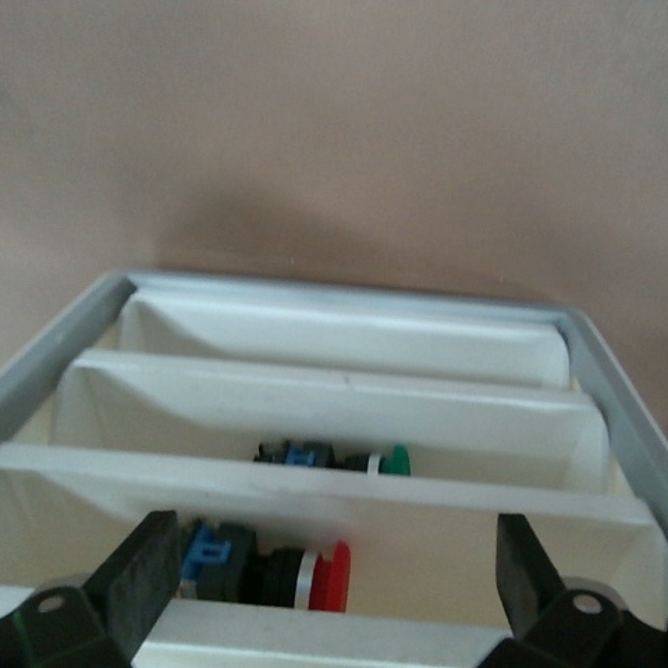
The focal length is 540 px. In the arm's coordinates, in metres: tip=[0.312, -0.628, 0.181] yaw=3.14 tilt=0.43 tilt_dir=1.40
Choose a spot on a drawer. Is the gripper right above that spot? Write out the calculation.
Drawer: at (341, 329)
Spot straight below the gripper: (376, 299)
Offset right in the image ≈ -0.020 m
Offset up in the image ≈ -0.015 m
Image right, in the arm's axes = (cos(yaw), sin(yaw)) = (cos(3.14), sin(3.14)) = (-1.000, 0.002)
Image up, in the arm's axes = (-sin(yaw), cos(yaw)) = (-0.002, -1.000)
Move = offset right × image right + offset up × image up = -0.020 × (-1.000, 0.002) + (-0.015) × (-0.002, -1.000) = (0.020, 0.015) m
Target = tip + move = (0.312, -0.628) + (0.020, 0.015) = (0.332, -0.613) m
Distance to move = √(0.020² + 0.015²) = 0.025 m
Lined up (within 0.02 m)? 0.025 ≥ 0.02, so no
